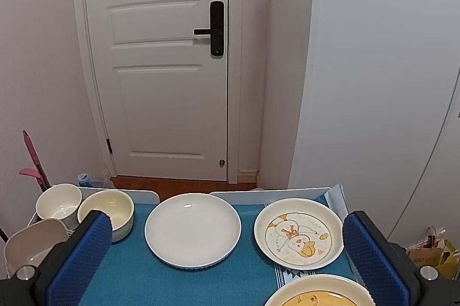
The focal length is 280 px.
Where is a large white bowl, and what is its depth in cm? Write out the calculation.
Pixel: (192, 231)
Edges: (144, 231), (241, 231)
Apparent span = 241 - 144 = 97 px
Real span: about 17.6 cm
Distance from the camera = focal length * real span / apparent span = 280 * 17.6 / 97 = 50.8 cm
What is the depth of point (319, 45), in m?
0.554
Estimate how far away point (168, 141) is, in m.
1.590
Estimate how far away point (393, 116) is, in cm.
61.9
